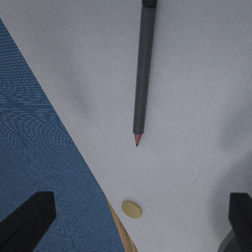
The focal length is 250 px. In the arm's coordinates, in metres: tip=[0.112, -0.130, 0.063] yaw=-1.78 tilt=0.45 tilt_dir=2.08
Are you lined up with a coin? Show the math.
Coin: at (132, 209)
Where the gripper would land: (178, 139)
Offset right in the image ≈ -0.038 m
Offset up in the image ≈ -0.079 m
Image right, in the arm's axes = (cos(yaw), sin(yaw)) = (cos(-1.78), sin(-1.78)) = (-0.208, -0.978)
Image up, in the arm's axes = (-sin(yaw), cos(yaw)) = (0.978, -0.208)
Move = offset right × image right + offset up × image up = -0.038 × (-0.208, -0.978) + (-0.079) × (0.978, -0.208) = (-0.069, 0.054) m
Goal = tip + move = (0.112, -0.130) + (-0.069, 0.054) = (0.043, -0.076) m
Length of the move = √((-0.069)² + 0.054²) = 0.088 m
Lined up (within 0.02 m)? 0.088 ≥ 0.02, so no
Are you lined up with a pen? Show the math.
Pen: at (144, 65)
Where the gripper would land: (178, 139)
Offset right in the image ≈ -0.018 m
Offset up in the image ≈ 0.047 m
Image right, in the arm's axes = (cos(yaw), sin(yaw)) = (cos(-1.78), sin(-1.78)) = (-0.208, -0.978)
Image up, in the arm's axes = (-sin(yaw), cos(yaw)) = (0.978, -0.208)
Move = offset right × image right + offset up × image up = -0.018 × (-0.208, -0.978) + 0.047 × (0.978, -0.208) = (0.050, 0.008) m
Goal = tip + move = (0.112, -0.130) + (0.050, 0.008) = (0.162, -0.122) m
Length of the move = √(0.050² + 0.008²) = 0.051 m
Lined up (within 0.02 m)? 0.051 ≥ 0.02, so no
